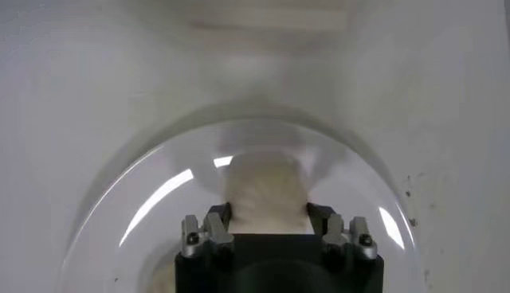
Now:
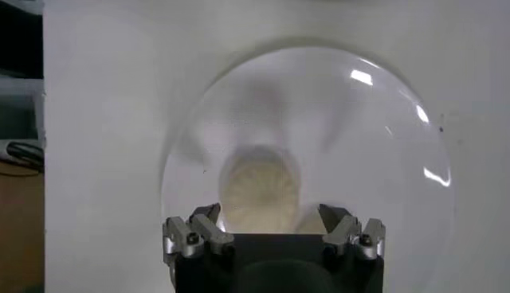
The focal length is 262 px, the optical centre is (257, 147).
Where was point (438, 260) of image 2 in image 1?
out of view
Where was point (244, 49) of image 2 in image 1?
[161, 126]
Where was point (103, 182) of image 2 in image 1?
out of view
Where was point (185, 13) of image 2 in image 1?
[88, 90]
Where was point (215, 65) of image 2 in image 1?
[127, 148]
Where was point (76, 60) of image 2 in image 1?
out of view
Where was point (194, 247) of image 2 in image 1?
on the gripper
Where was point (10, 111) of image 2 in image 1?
out of view
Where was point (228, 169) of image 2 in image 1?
[146, 271]
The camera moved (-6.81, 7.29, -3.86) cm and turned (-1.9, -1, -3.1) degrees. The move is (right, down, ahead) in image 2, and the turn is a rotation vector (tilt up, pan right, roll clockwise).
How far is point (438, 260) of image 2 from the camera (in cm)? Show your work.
Match in image 1: out of view, so can't triangulate
Estimated depth: about 30.6 cm
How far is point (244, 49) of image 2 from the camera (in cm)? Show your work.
Match in image 1: (161, 126)
Lens distortion: small
Without the rotation = (161, 126) rotated by (1.9, 1, 3.1) degrees = (167, 112)
Disparity in x = 167 - 244 = -77 px
Pixels from centre = 167 - 257 = -90 px
Depth = (focal length * move right - pixels from centre * move ahead) / disparity = (262 * (-6.81) - (-90) * (-3.86)) / (-77) = (-1784.22 - 347.4) / (-77) = -2131.62 / (-77) = 27.7 cm
